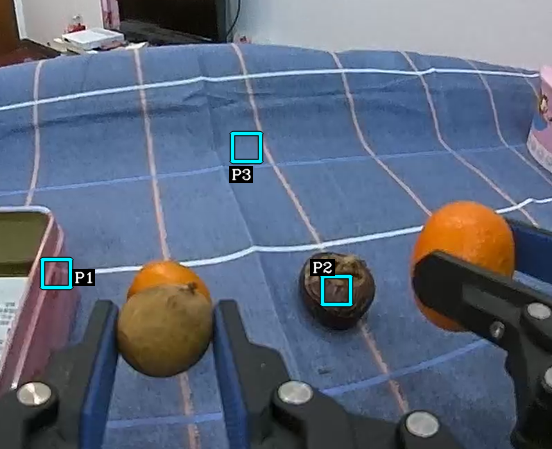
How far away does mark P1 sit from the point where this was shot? 16.0 cm
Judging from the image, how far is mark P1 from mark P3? 19.5 cm
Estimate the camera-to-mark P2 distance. 19.3 cm
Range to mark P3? 32.4 cm
